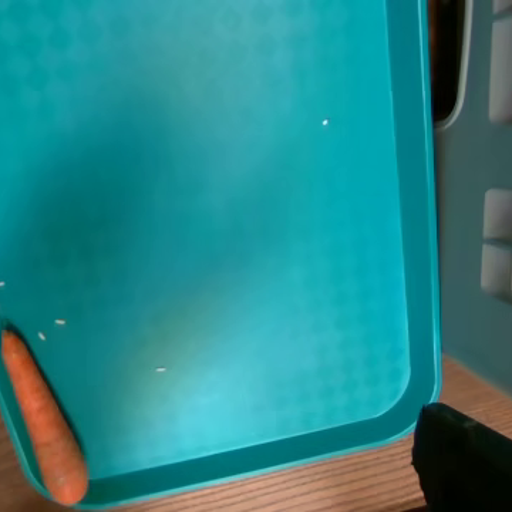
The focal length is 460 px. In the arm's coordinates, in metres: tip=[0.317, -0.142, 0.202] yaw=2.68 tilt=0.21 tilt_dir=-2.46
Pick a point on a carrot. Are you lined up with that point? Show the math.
Carrot: pixel (60, 460)
Going straight down, the gripper lands at: (167, 226)
Offset right in the image: about -0.071 m
Offset up in the image: about -0.153 m
Image right, in the arm's axes = (cos(yaw), sin(yaw)) = (cos(2.68), sin(2.68)) = (-0.895, 0.445)
Image up, in the arm's axes = (-sin(yaw), cos(yaw)) = (-0.445, -0.895)
Move = offset right * image right + offset up * image up = -0.071 * (-0.895, 0.445) + (-0.153) * (-0.445, -0.895) = (0.132, 0.105) m
Target = tip + move = (0.317, -0.142) + (0.132, 0.105) = (0.449, -0.037) m
Distance to move = sqrt(0.132^2 + 0.105^2) = 0.169 m
Lined up (within 0.02 m)? 0.169 >= 0.02, so no
